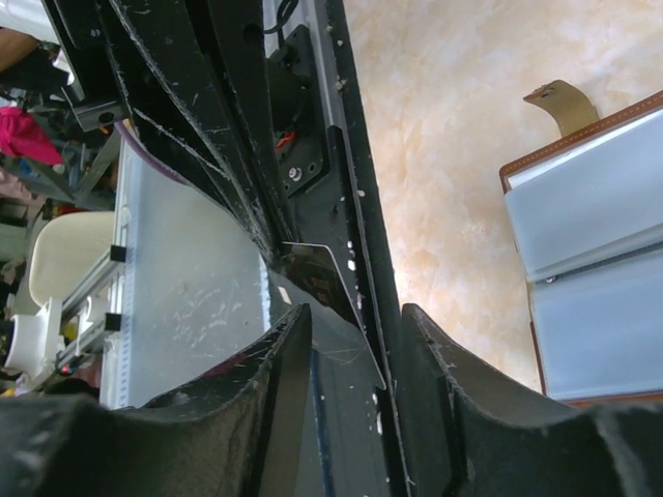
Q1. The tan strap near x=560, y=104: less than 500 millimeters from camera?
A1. Yes

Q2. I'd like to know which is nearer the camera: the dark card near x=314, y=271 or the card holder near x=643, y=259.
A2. The dark card

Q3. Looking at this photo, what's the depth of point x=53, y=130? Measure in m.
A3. Roughly 2.794 meters

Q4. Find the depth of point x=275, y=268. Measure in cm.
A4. Roughly 18.4 centimeters

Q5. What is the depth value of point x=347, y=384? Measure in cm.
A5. Roughly 34.7 centimeters

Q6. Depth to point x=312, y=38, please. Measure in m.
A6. Roughly 0.485 meters

